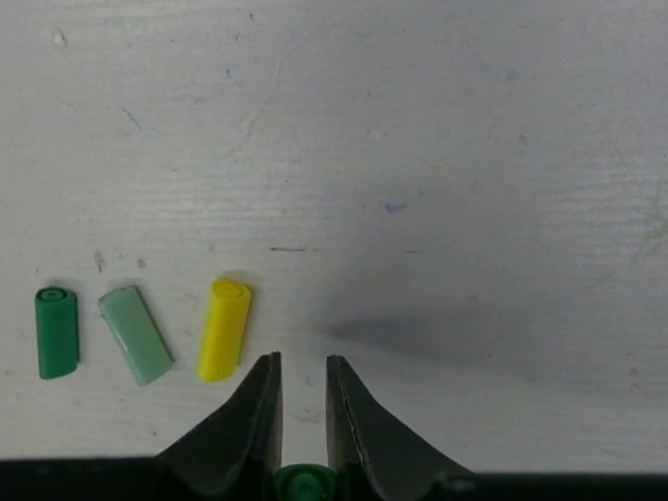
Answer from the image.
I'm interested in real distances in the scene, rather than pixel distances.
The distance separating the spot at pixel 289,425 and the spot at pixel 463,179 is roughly 97 millimetres.
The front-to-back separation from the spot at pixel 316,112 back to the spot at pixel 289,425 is 41 millimetres.
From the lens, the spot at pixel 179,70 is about 143 millimetres away.
